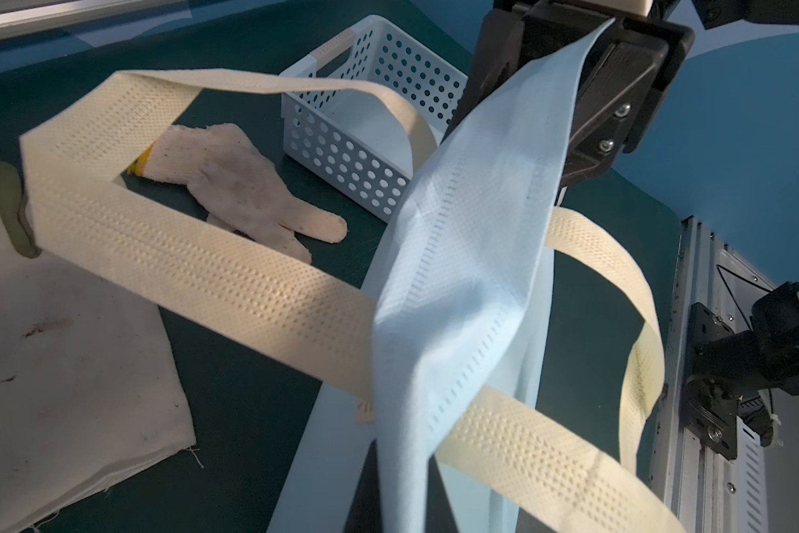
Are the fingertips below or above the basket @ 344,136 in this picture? below
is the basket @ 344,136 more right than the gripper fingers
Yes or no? no
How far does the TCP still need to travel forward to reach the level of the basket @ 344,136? approx. 27.7 centimetres
